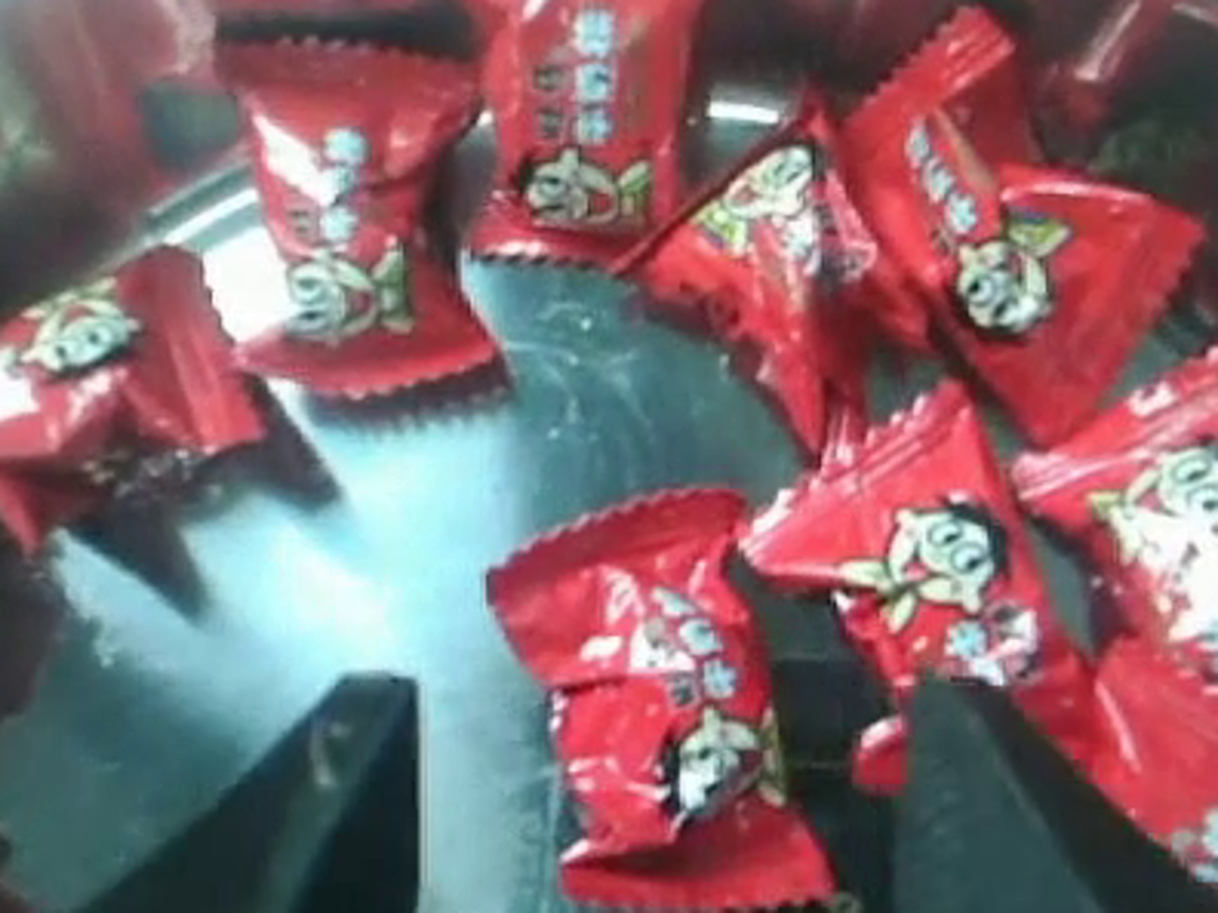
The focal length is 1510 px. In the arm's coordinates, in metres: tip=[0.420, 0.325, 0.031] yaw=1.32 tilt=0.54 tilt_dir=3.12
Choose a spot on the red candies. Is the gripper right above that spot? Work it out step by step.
Red candies: pixel (659, 693)
Where the gripper would land: (704, 749)
Error right in the picture ~ -0.005 m
Error up in the picture ~ 0.006 m
Picture right, in the arm's axes = (cos(yaw), sin(yaw)) = (cos(1.32), sin(1.32)) = (0.248, 0.969)
Picture up, in the arm's axes = (-sin(yaw), cos(yaw)) = (-0.969, 0.248)
Move = error right * picture right + error up * picture up = -0.005 * (0.248, 0.969) + 0.006 * (-0.969, 0.248) = (-0.007, -0.003) m
New position = tip + move = (0.420, 0.325) + (-0.007, -0.003) = (0.413, 0.322) m
Distance to move = sqrt((-0.007)**2 + (-0.003)**2) = 0.008 m
Lined up (within 0.02 m)? 0.008 < 0.02, so yes
